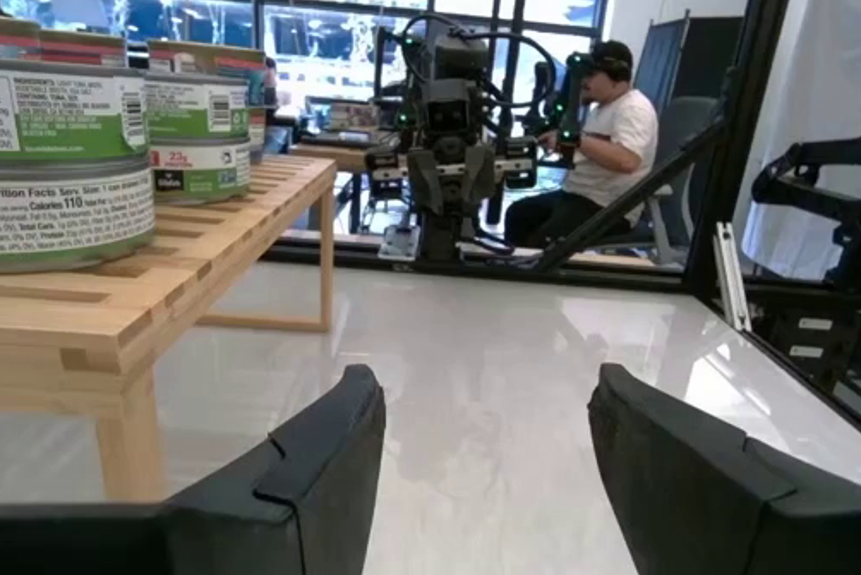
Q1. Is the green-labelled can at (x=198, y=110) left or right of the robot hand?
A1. Left

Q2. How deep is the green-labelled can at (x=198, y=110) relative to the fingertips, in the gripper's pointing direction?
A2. 0.225 metres

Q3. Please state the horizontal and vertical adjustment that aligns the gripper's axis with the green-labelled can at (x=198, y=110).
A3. 0.141 metres to the left, then 0.049 metres up

